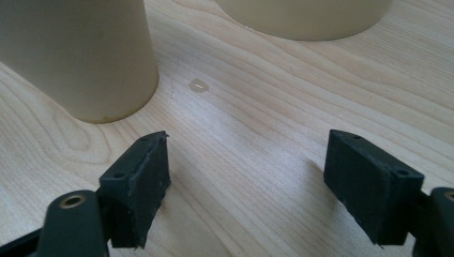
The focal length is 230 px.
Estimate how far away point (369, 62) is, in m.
0.139
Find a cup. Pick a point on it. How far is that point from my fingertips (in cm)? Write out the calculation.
Where the fingertips would meet: at (245, 142), depth ≈ 11.2 cm
Cup: at (300, 19), depth ≈ 13.8 cm
Ahead = object depth − fingertip depth = 13.8 − 11.2 = 2.6 cm
Right of the fingertips ≈ 3.5 cm
Down from the fingertips ≈ -7.1 cm
Total distance = √(ahead² + right² + down²) = √(2.6² + 3.5² + (-7.1)²) = 8.3 cm
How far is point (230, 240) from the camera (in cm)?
9.1
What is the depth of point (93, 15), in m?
0.074
